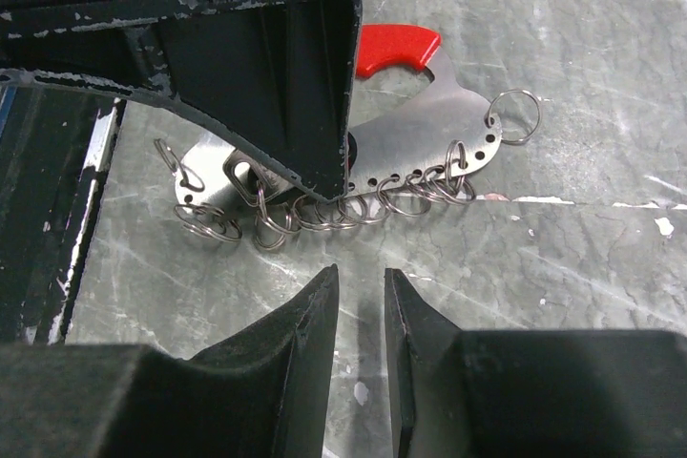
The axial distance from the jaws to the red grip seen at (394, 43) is 4.5in.
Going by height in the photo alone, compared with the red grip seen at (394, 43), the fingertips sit lower.
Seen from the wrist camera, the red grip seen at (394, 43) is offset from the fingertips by 0.5in right.
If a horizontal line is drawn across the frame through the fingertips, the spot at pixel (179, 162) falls above it.
